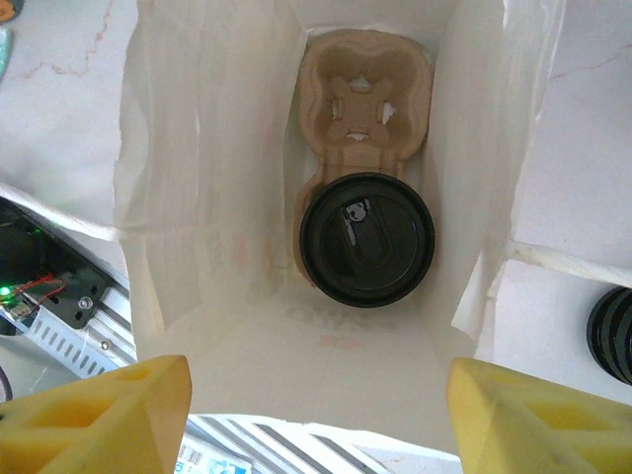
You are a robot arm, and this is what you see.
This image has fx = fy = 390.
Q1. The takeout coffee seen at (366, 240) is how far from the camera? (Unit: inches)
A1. About 9.4 inches.

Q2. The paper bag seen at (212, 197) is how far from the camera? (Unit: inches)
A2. About 7.6 inches.

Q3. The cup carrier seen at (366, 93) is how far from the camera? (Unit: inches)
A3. About 13.9 inches.

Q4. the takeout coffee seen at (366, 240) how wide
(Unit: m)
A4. About 0.085 meters.

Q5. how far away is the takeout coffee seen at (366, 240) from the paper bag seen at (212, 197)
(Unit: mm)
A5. About 98 millimeters.

